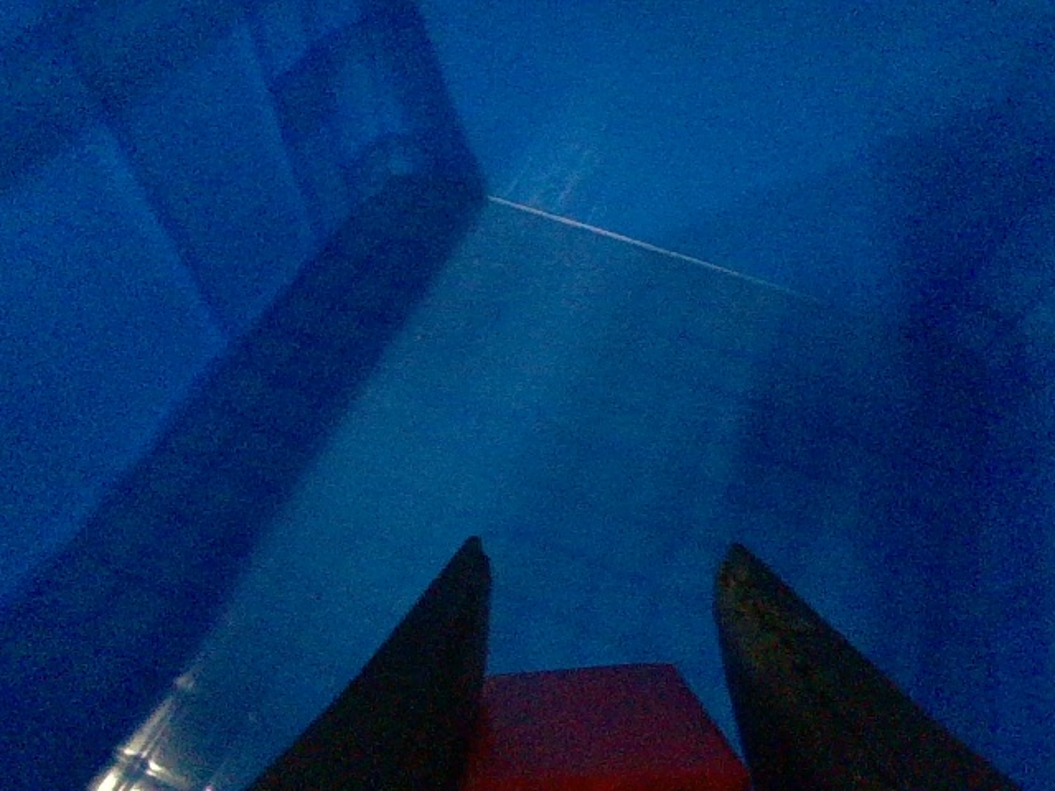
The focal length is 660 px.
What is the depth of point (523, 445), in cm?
27.9
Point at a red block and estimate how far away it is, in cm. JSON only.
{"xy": [597, 725], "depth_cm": 7.8}
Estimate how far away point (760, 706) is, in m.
0.08
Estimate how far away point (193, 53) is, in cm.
21.7
